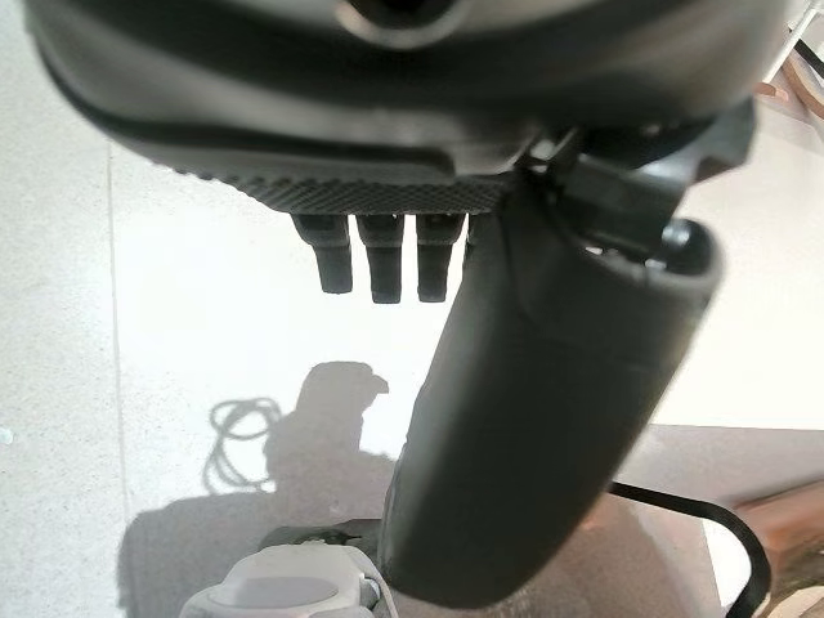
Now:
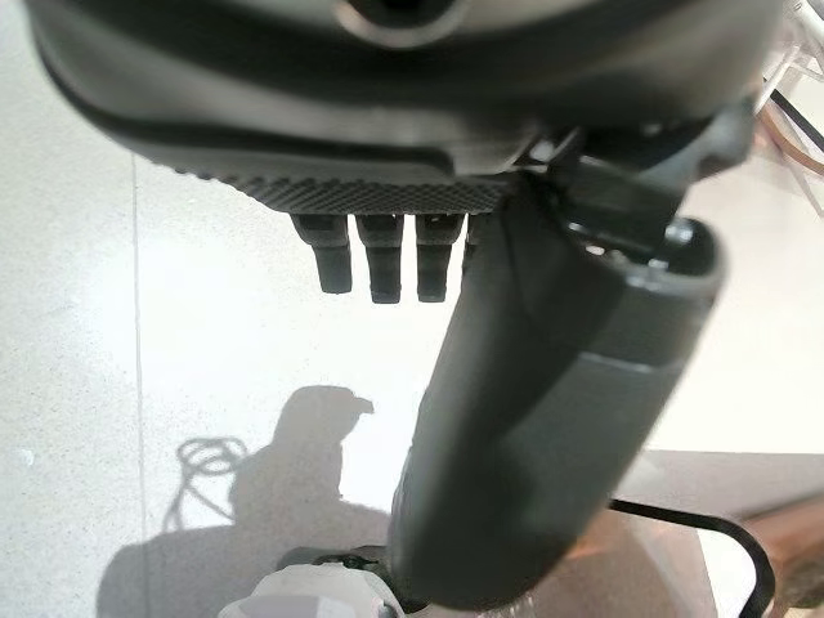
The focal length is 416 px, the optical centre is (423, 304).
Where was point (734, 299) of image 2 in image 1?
[749, 267]
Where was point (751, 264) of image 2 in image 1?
[768, 230]
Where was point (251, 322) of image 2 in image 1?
[233, 297]
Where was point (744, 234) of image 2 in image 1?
[763, 199]
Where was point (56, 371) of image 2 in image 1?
[32, 349]
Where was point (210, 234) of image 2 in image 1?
[189, 206]
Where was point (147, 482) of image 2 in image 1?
[128, 460]
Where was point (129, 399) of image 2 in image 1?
[107, 377]
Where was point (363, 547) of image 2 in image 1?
[350, 522]
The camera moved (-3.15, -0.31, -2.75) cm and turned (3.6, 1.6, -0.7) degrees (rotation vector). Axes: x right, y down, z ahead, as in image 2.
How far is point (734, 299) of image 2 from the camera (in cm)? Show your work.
Match in image 1: (749, 267)
Lens distortion: small
Without the rotation = (749, 267) rotated by (-3.6, -1.6, 0.7) degrees = (730, 298)
Disparity in x = 730 - 734 = -4 px, too small to triangulate
Depth ≈ 103.8 cm
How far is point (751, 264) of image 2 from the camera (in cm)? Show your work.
Match in image 1: (768, 230)
Lens distortion: small
Without the rotation = (768, 230) rotated by (-3.6, -1.6, 0.7) degrees = (747, 262)
Disparity in x = 747 - 751 = -4 px, too small to triangulate
Depth ≈ 111.4 cm
